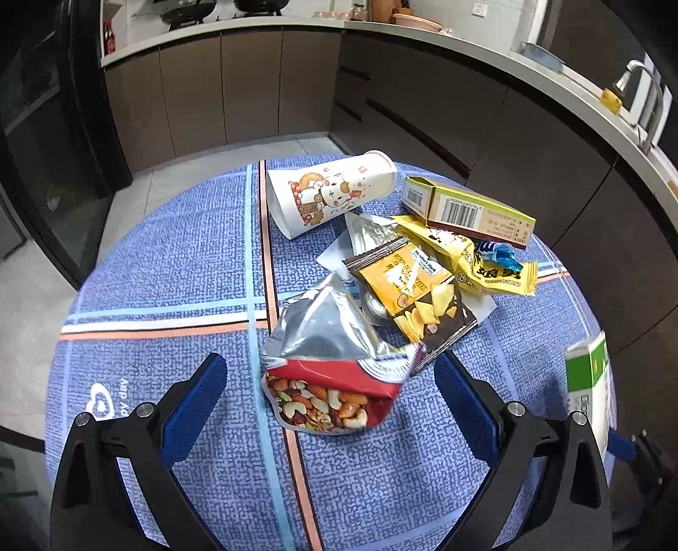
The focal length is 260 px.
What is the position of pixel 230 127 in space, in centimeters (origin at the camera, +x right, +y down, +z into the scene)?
(-57.0, -86.8, 117.6)

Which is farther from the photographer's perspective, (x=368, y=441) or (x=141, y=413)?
(x=368, y=441)

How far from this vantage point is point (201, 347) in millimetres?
142

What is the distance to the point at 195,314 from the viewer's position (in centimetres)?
15.4

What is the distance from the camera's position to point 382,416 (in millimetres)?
103

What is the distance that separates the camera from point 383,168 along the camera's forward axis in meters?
0.160

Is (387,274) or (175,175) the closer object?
(387,274)

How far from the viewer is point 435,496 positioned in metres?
0.105

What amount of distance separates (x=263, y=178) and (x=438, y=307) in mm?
202

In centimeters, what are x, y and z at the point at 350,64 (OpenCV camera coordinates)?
(8.8, -112.1, 97.7)

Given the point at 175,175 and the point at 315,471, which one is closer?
the point at 315,471

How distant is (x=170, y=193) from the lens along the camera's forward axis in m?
1.051

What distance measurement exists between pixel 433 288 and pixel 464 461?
0.368ft

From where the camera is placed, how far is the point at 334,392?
105 millimetres

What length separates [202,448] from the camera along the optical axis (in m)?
0.109

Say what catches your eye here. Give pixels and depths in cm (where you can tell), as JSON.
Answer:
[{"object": "round table", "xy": [170, 276], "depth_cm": 16.7}, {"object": "dark glass door", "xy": [38, 127]}, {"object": "tipped paper cup", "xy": [331, 193], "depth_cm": 16.0}, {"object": "yellow carton", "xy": [470, 210], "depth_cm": 16.9}, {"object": "yellow wrapper", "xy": [479, 263], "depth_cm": 16.7}]

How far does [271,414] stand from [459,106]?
2.898 feet

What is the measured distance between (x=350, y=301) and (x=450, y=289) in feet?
0.210
